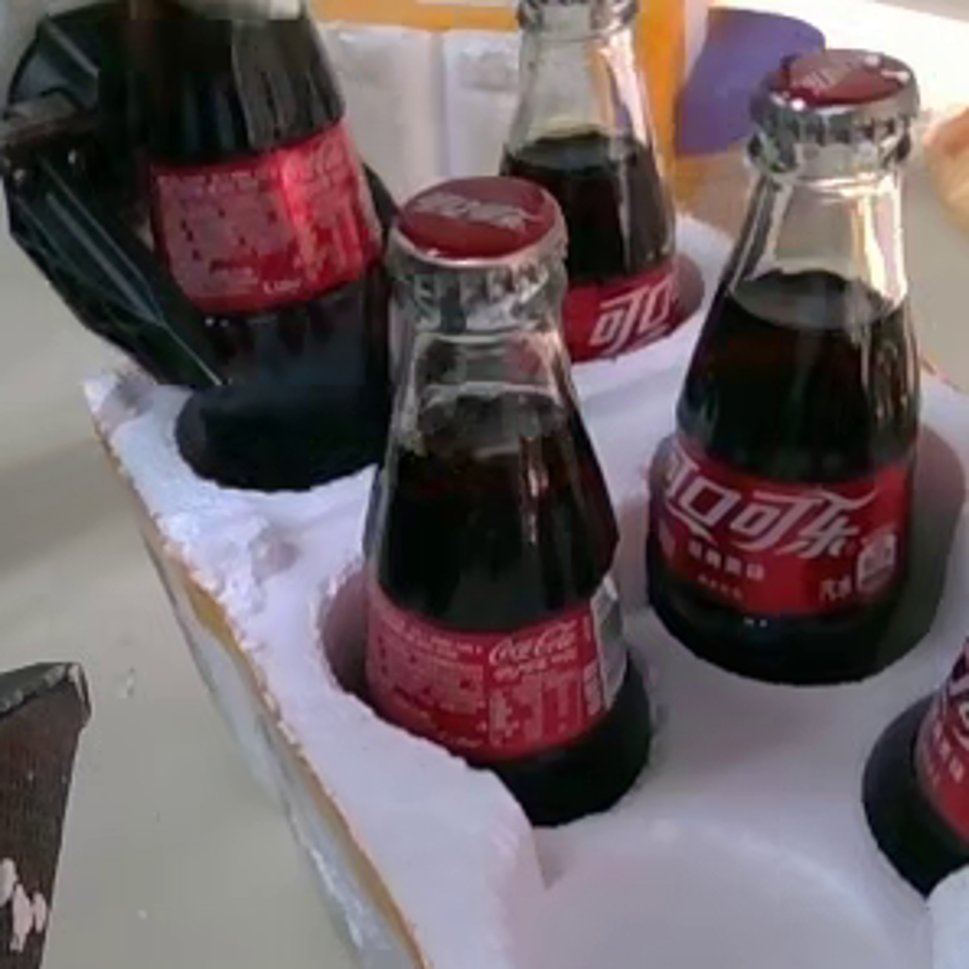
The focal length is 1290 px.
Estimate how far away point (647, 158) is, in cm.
32.2
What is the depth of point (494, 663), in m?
0.240
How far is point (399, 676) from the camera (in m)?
0.249
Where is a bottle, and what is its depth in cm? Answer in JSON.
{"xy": [504, 663], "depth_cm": 24.0}
